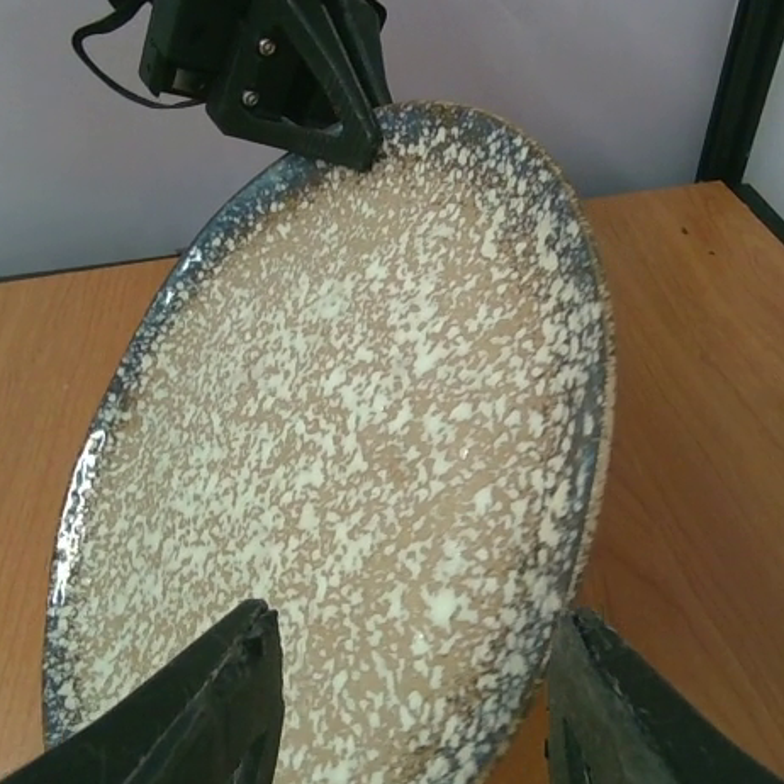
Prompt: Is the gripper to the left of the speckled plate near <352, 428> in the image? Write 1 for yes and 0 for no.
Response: 0

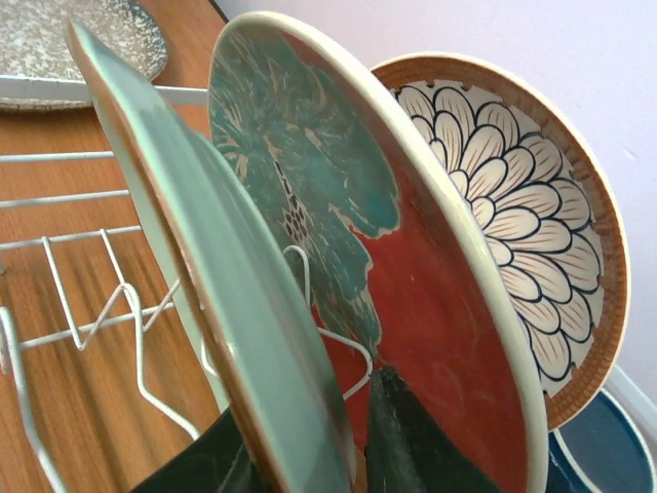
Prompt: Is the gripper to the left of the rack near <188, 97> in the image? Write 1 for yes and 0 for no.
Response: 0

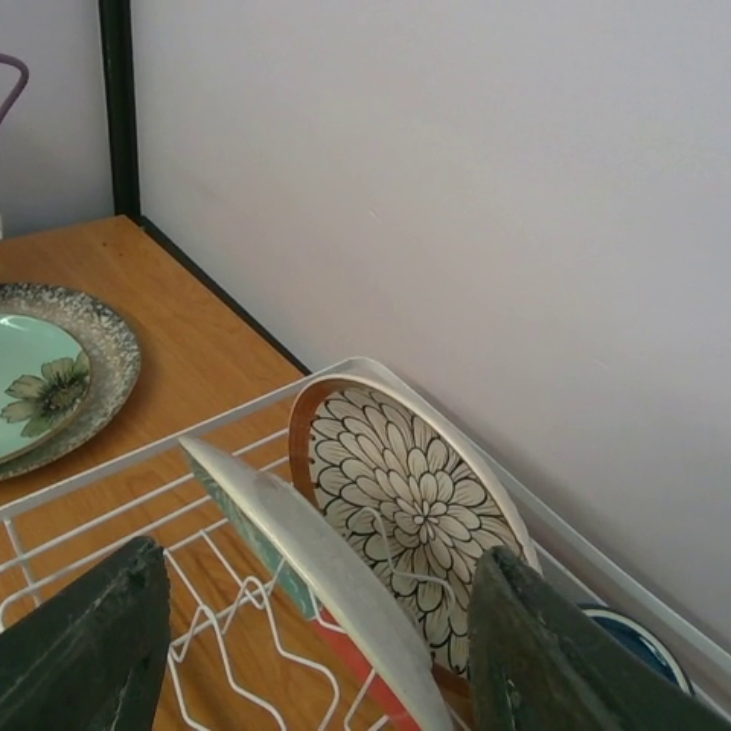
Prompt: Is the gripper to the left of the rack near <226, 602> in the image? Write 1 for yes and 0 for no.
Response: 0

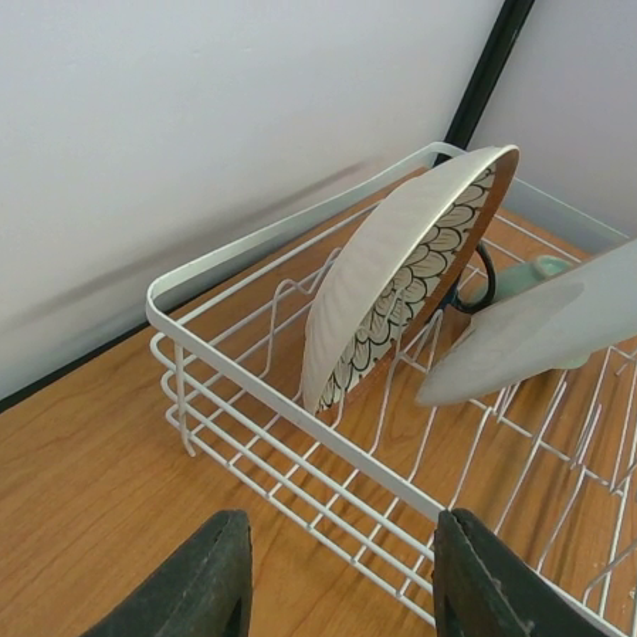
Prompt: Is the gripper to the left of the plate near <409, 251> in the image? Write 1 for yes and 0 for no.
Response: 1

